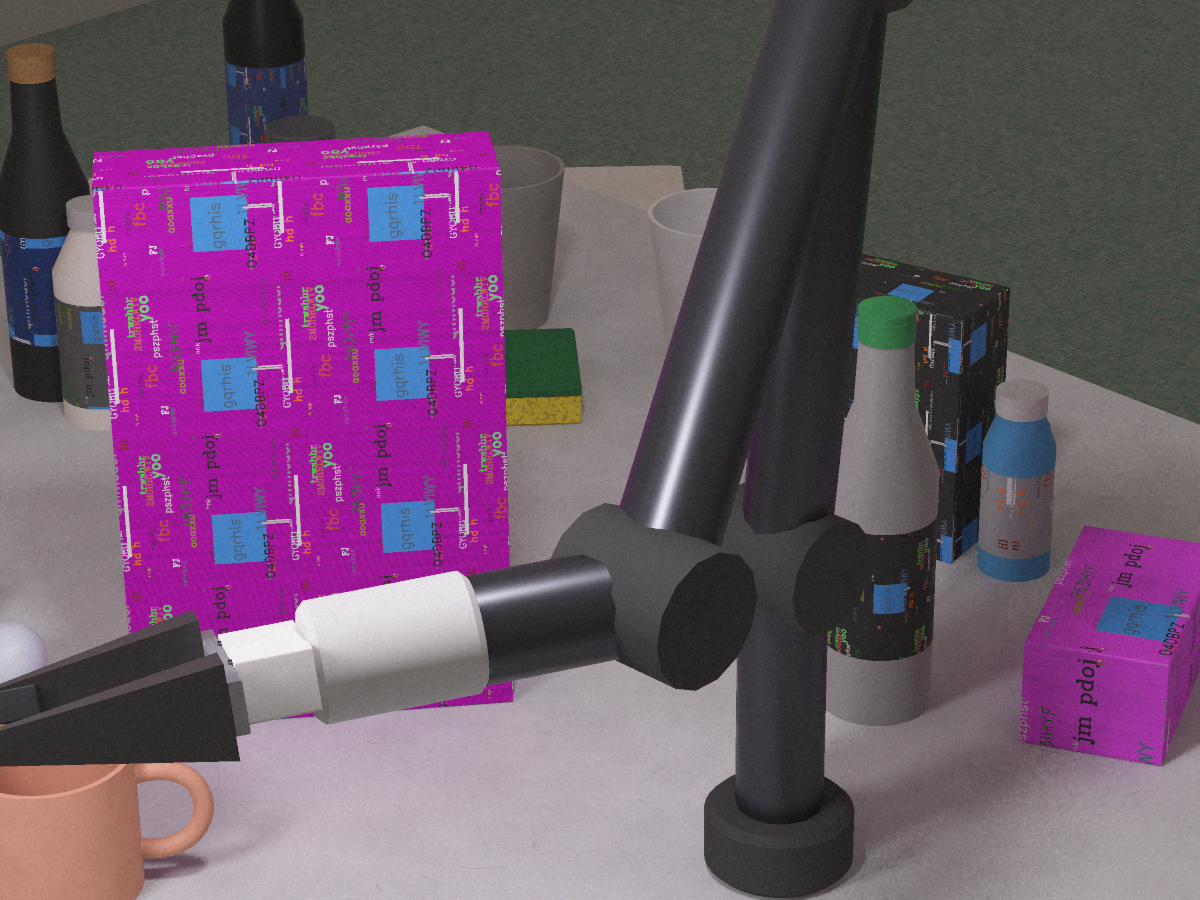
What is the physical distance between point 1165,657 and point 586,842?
12.42 inches

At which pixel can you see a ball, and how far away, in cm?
(20, 651), 174.3 cm

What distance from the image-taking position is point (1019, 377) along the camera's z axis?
213.0 centimetres

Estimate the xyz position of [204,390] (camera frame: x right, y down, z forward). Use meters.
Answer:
(-0.202, -0.030, 1.648)

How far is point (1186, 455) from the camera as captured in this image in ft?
6.633

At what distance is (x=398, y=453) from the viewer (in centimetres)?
167.8

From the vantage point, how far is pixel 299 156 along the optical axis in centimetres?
163.4

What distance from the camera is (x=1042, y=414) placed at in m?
1.837

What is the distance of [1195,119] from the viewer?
5072mm

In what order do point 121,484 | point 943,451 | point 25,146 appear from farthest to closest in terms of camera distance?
1. point 25,146
2. point 943,451
3. point 121,484

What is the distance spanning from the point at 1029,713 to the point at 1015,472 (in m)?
0.190

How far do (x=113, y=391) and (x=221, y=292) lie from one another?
7.7 centimetres

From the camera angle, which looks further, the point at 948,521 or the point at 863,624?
the point at 948,521

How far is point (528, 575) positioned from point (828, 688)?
1.738ft

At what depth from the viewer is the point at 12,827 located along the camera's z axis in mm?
1531

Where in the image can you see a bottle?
[895,525]

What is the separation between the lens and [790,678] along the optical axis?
1.538m

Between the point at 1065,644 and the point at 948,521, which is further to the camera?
the point at 948,521

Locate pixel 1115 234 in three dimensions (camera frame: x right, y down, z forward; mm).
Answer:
(743, -310, 4639)
